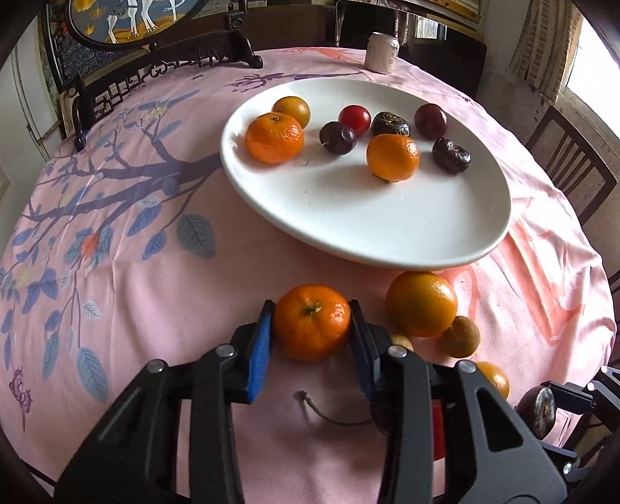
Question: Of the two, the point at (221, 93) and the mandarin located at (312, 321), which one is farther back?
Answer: the point at (221, 93)

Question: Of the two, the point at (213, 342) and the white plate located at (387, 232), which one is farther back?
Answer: the white plate located at (387, 232)

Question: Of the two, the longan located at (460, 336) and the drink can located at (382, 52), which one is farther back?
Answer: the drink can

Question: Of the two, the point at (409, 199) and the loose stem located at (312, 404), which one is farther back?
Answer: the point at (409, 199)

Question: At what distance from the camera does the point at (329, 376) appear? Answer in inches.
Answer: roughly 4.3 inches

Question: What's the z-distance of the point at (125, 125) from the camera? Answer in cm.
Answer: roughly 25.0 centimetres

